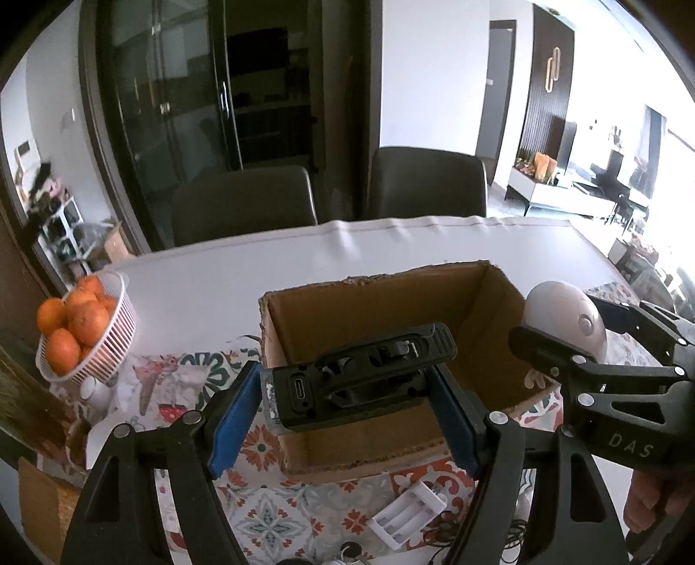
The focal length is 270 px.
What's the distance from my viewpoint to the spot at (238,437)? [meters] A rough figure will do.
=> 0.08 meters
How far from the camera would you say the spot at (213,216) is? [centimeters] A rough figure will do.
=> 56 centimeters
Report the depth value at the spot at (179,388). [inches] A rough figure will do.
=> 10 inches
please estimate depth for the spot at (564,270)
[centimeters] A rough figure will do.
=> 47 centimeters
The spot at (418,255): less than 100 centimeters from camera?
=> yes
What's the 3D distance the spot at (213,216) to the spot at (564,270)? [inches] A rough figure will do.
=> 33 inches
